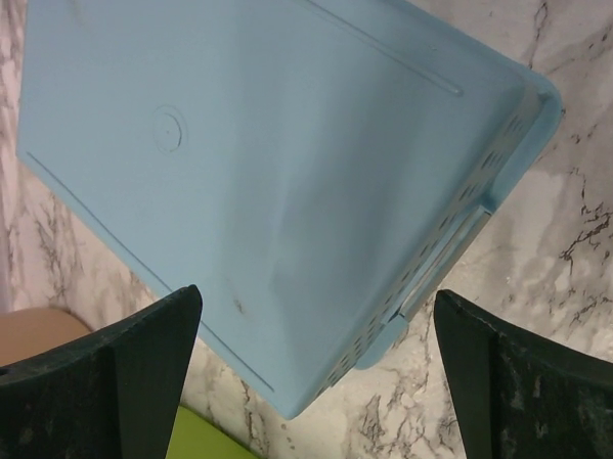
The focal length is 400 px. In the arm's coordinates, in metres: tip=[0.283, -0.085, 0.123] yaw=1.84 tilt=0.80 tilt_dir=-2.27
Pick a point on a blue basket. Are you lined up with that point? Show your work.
Blue basket: pixel (301, 158)
Going straight down, the gripper lands at: (348, 281)
Gap right in the picture ~ -0.021 m
Gap up in the picture ~ 0.050 m
Picture right, in the arm's axes = (cos(yaw), sin(yaw)) = (cos(1.84), sin(1.84)) = (-0.266, 0.964)
Picture up, in the arm's axes = (-sin(yaw), cos(yaw)) = (-0.964, -0.266)
Move = gap right * picture right + gap up * picture up = -0.021 * (-0.266, 0.964) + 0.050 * (-0.964, -0.266) = (-0.043, -0.034) m
New position = tip + move = (0.283, -0.085) + (-0.043, -0.034) = (0.240, -0.119) m
Length of the move = sqrt((-0.043)**2 + (-0.034)**2) = 0.055 m
Lined up (within 0.02 m)? 0.055 >= 0.02, so no
